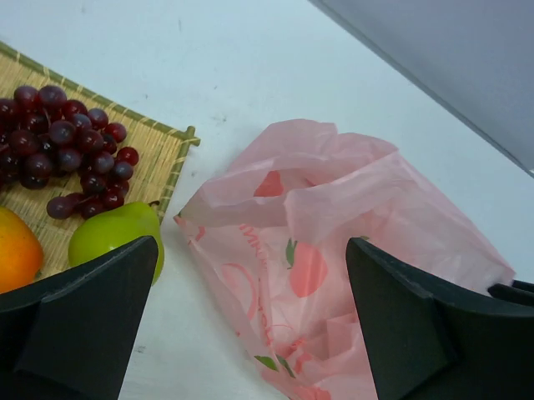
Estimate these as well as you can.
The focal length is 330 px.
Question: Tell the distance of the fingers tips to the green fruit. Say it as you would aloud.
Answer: One hundred fifty-six millimetres.

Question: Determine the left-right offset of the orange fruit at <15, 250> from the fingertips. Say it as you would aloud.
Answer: One hundred seventy-five millimetres to the left.

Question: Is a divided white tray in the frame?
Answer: No.

